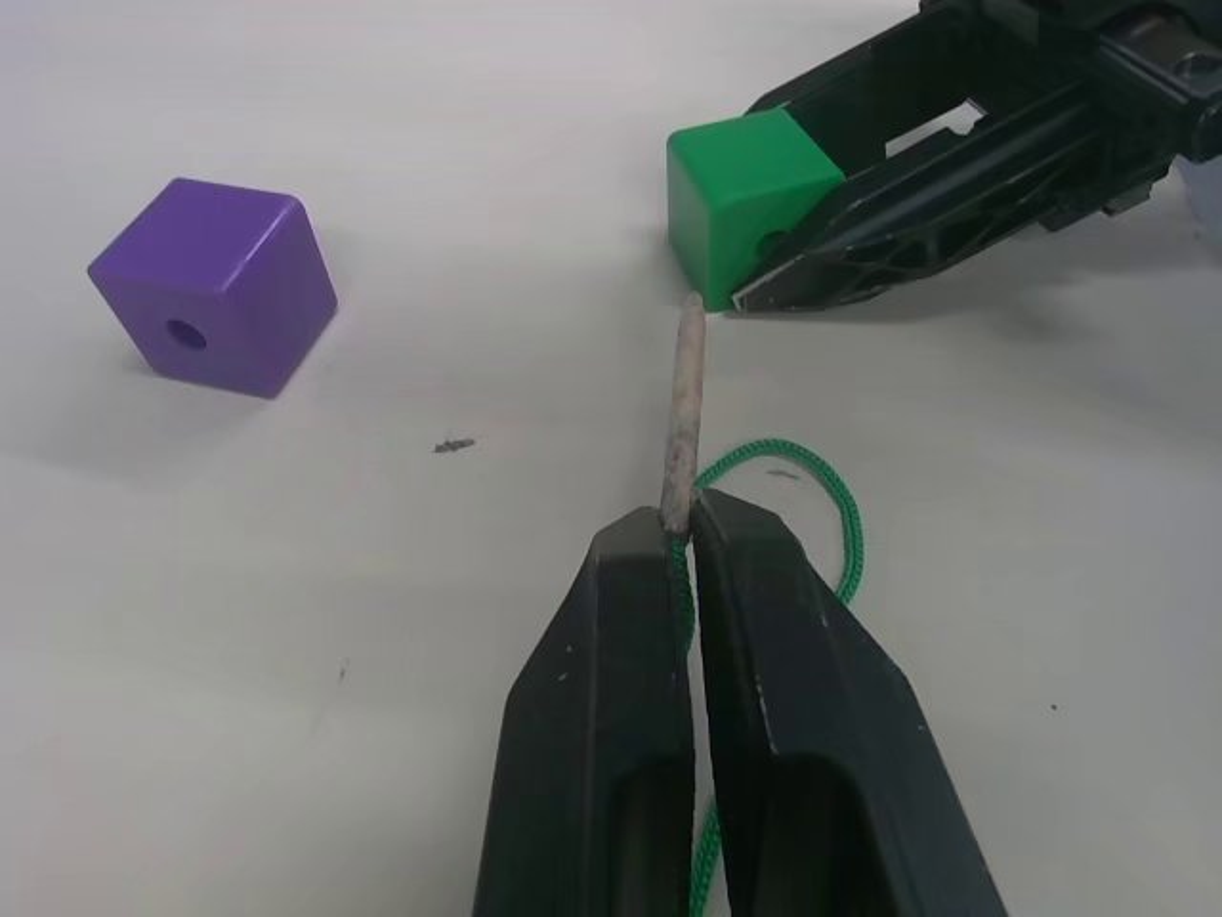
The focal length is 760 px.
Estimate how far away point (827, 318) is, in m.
0.17
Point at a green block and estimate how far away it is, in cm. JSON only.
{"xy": [745, 176], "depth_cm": 15.2}
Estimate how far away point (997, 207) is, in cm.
14.2
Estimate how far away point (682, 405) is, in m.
0.12
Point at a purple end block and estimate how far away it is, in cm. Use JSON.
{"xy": [214, 277], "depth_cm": 13.8}
